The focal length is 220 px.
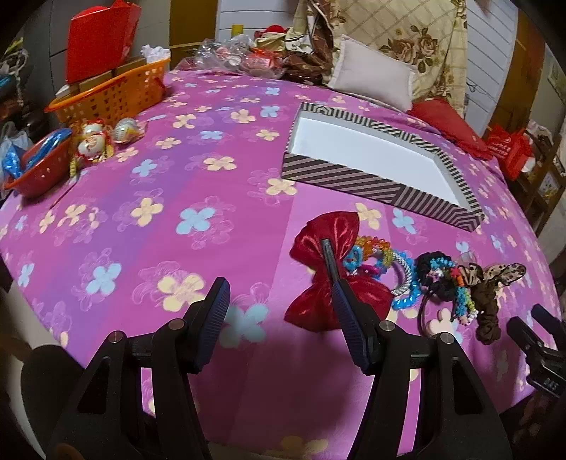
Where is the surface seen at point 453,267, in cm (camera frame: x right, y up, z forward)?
(18.2, -3.7, 17.4)

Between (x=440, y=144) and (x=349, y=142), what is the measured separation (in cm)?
43.7

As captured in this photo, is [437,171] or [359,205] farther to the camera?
[437,171]

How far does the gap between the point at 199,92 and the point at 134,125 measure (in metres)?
0.271

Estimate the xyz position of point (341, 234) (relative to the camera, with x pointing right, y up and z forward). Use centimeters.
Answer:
(5.1, -0.3, 17.6)

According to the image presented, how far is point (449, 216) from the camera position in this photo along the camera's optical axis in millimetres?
245

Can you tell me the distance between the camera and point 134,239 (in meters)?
0.180

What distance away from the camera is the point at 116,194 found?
8.43 inches

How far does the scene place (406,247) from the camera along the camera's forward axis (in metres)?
0.217

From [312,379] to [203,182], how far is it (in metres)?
0.229

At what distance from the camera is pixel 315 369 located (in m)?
0.132

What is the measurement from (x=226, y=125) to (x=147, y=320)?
0.332 metres

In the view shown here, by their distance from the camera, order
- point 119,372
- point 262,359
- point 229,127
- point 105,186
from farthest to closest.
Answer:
point 229,127, point 105,186, point 262,359, point 119,372

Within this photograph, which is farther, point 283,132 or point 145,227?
point 283,132

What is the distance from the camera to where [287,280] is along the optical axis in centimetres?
17.7

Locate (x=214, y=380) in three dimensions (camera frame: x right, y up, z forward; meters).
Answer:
(-0.045, -0.102, 0.119)

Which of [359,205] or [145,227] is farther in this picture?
[359,205]

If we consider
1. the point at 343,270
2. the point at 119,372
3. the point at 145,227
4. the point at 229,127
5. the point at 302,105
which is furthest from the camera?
the point at 302,105

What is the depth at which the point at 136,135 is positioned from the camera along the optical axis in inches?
11.39

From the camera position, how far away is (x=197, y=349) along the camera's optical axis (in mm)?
68

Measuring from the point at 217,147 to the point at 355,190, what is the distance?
20.4 centimetres

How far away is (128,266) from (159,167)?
0.153 metres

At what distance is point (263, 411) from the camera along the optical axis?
0.358ft
